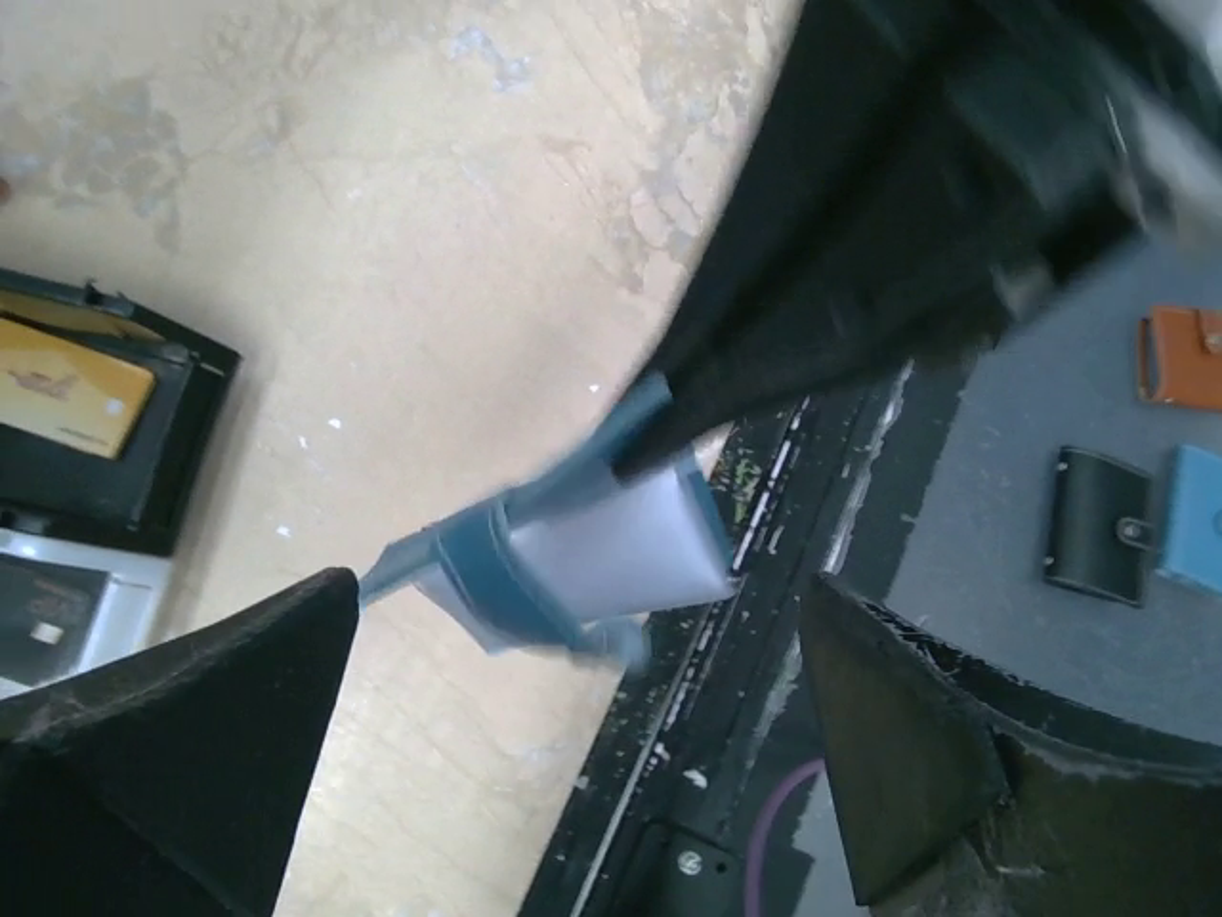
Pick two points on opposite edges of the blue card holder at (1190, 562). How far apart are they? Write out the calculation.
Actual span ≈ 11.0 cm
Opposite edges: (1189, 446), (1189, 585)
Span in pixels = 585 - 446 = 139 px
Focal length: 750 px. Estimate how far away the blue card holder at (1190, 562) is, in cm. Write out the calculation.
Depth = focal length * actual span / span in pixels = 750 * 11.0 / 139 = 59.4 cm
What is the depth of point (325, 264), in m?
0.467
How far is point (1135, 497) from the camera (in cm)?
55.7
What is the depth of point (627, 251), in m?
0.516
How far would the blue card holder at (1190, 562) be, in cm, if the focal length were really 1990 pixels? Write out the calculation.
Depth = focal length * actual span / span in pixels = 1990 * 11.0 / 139 = 157.5 cm
